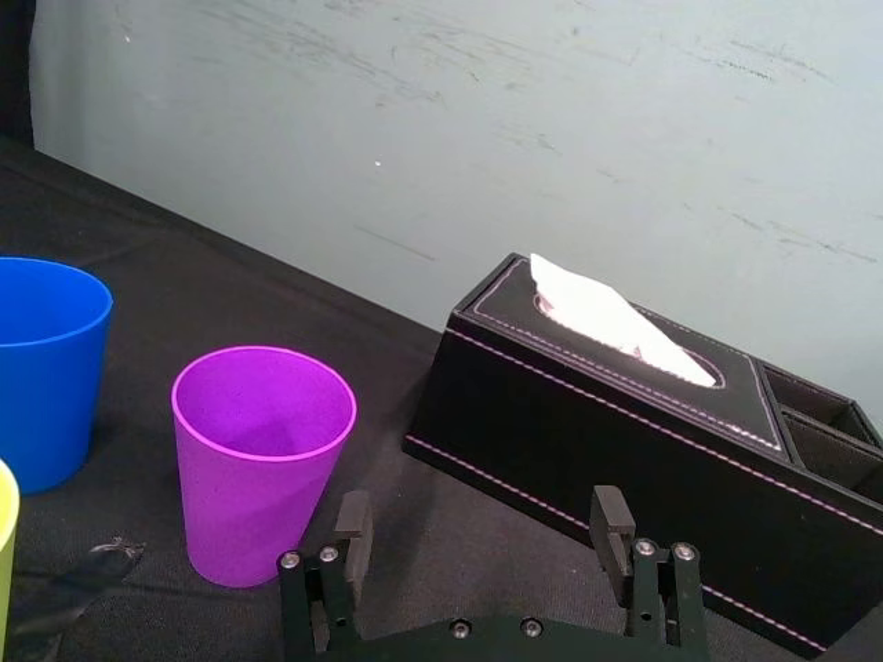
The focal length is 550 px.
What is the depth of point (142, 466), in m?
0.25
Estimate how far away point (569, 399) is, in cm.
26.5
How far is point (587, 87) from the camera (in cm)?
57.1
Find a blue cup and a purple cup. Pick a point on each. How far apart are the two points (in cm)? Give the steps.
Blue cup: at (57, 306), depth ≈ 23.1 cm
Purple cup: at (265, 414), depth ≈ 23.3 cm
Difference in the image plane ≈ 10.1 cm
Depth difference = 23.3 - 23.1 = 0.2 cm
Distance = √(difference in the image plane² + depth difference²) = √(10.1² + 0.2²) = 10.1 cm
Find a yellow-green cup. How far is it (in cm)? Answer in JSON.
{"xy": [7, 482], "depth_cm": 13.8}
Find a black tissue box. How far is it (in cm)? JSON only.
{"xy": [755, 468], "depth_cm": 24.6}
